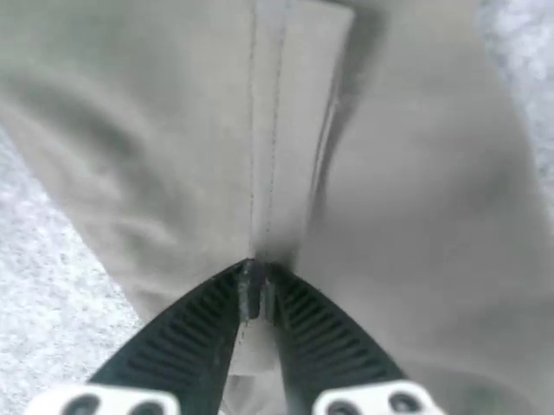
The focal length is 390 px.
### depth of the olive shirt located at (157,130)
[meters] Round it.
0.12 m.

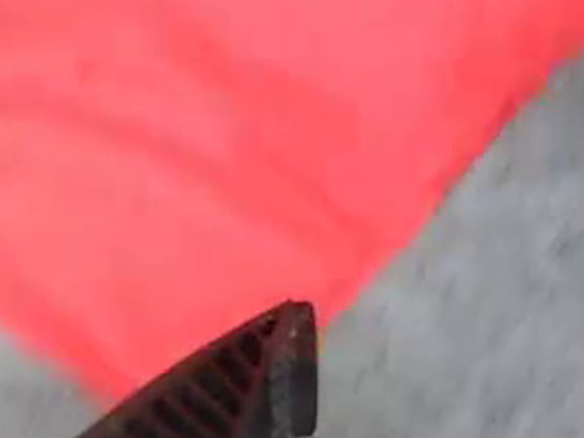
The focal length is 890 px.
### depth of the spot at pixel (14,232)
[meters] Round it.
0.22 m.

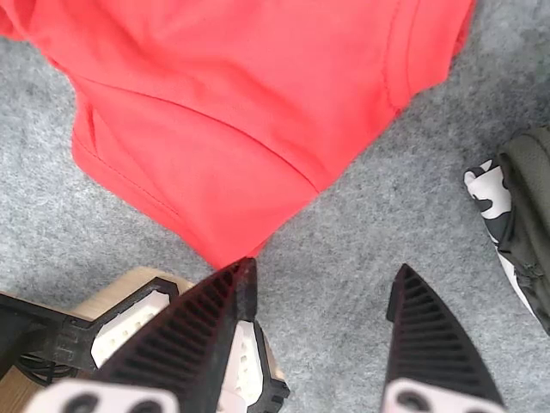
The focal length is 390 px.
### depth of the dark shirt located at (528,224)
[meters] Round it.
0.18 m.

